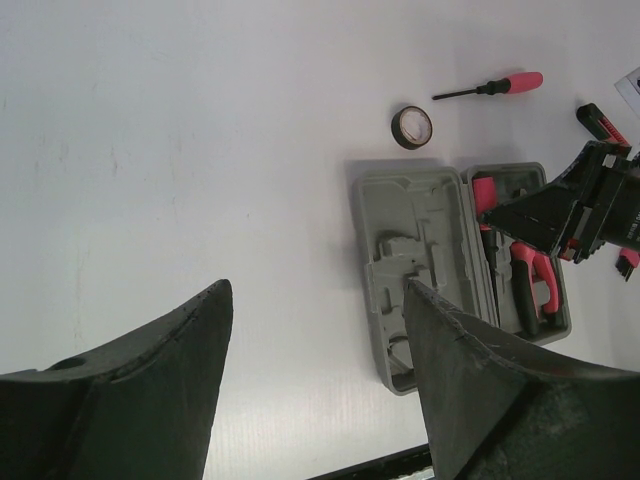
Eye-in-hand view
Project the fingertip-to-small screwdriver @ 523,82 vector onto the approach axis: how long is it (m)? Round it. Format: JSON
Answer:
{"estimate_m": 0.35}
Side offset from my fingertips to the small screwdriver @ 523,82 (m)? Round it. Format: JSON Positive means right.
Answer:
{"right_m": 0.24}
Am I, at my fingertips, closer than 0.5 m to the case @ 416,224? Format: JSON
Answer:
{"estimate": true}
